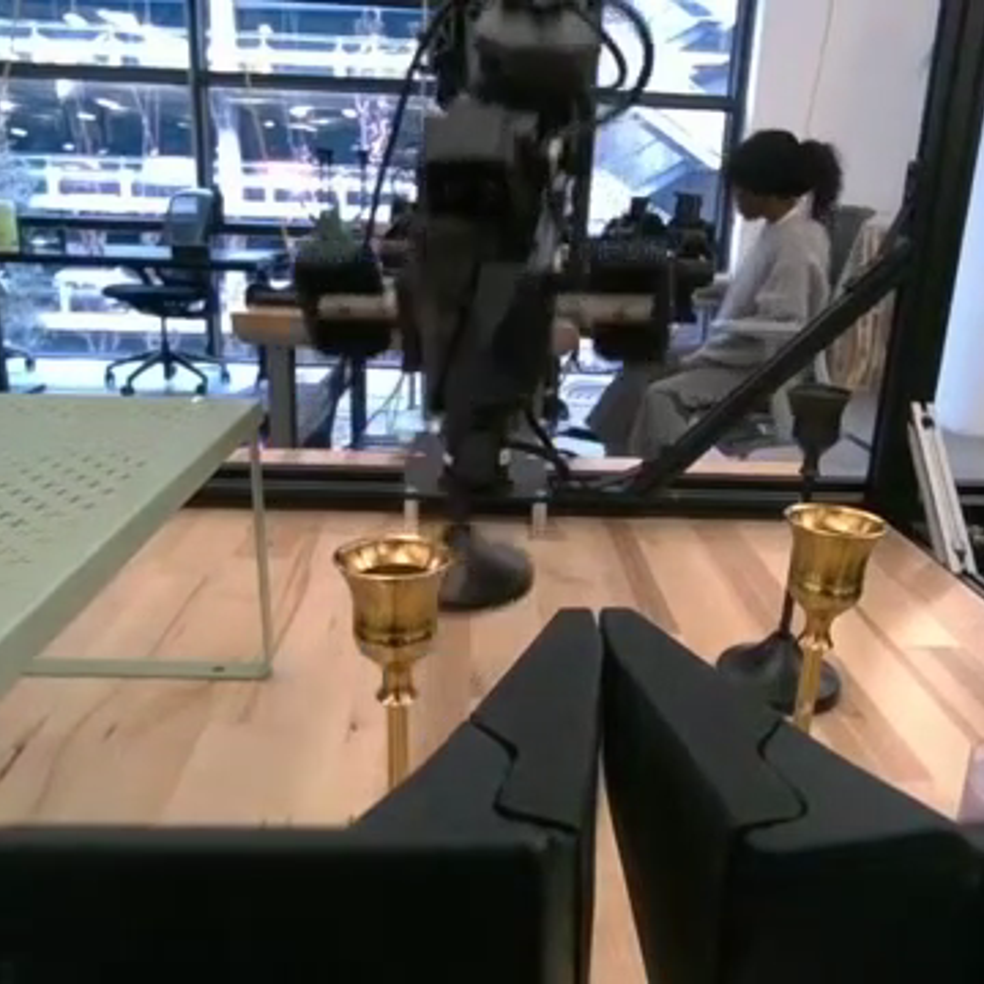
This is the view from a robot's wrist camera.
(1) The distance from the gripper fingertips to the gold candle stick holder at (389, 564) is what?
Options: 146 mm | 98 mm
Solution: 146 mm
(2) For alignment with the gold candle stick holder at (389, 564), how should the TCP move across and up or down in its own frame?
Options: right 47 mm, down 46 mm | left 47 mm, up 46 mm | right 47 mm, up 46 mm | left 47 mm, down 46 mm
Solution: left 47 mm, down 46 mm
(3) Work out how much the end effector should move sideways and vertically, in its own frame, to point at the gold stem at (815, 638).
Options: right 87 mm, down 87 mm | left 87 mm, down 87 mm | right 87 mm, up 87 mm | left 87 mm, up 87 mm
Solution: right 87 mm, down 87 mm
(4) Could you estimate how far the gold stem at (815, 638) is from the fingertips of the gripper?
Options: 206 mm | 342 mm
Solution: 206 mm
